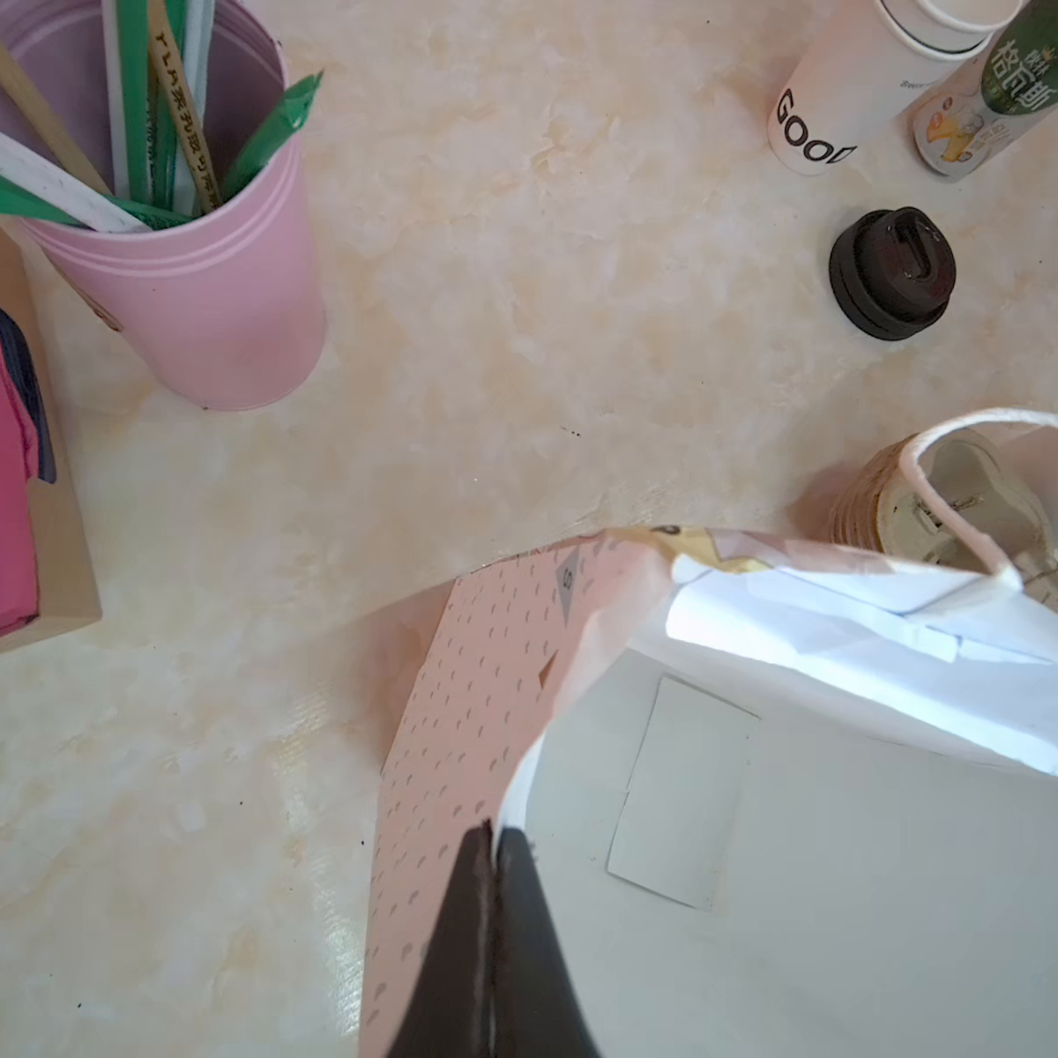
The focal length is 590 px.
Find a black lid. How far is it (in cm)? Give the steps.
Position in the image: (890, 258)
Endpoints: (858, 220), (928, 326)
Span in pixels = √((928 - 858)² + (326 - 220)²) = 127 px
True span ≈ 8.8 cm
Distance = focal length · true span / span in pixels = 590 · 8.8 / 127 = 40.9 cm
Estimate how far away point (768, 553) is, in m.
0.098
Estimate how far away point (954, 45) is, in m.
0.338
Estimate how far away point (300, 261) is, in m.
0.266
